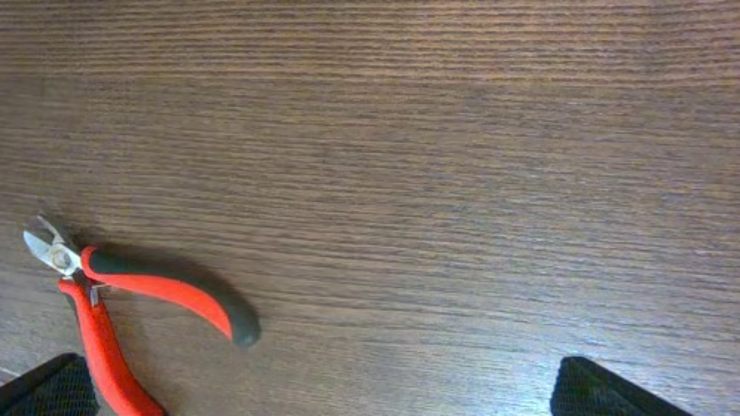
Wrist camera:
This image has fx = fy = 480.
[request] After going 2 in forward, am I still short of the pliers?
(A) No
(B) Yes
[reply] (B)
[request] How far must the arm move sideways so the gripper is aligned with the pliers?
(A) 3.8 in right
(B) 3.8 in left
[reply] (B)
